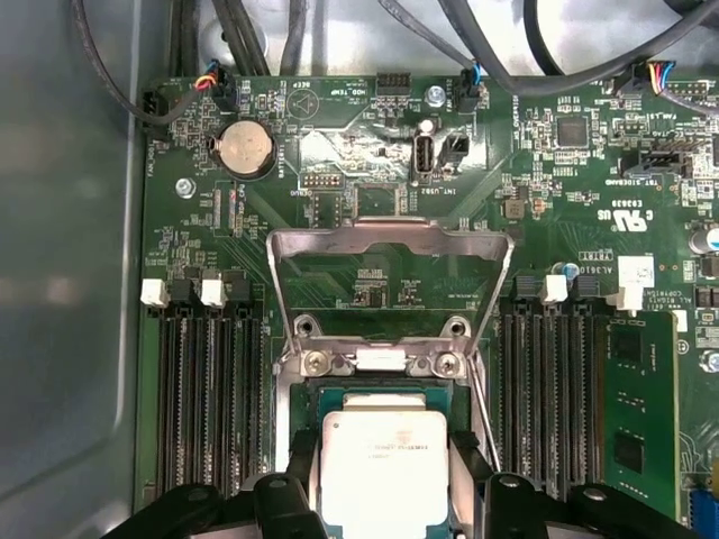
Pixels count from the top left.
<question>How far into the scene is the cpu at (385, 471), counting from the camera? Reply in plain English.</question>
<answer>It's 149 millimeters away.</answer>
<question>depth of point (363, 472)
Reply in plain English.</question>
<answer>Point (363, 472) sits about 149 millimeters away.</answer>
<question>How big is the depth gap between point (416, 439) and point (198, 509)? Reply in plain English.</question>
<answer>About 54 millimeters.</answer>
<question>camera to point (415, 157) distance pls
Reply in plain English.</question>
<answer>Around 153 millimeters.</answer>
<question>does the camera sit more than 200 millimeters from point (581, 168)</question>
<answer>no</answer>
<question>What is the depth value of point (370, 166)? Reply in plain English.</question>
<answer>I'd estimate 168 millimeters.</answer>
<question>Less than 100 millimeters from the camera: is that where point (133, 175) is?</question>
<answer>no</answer>
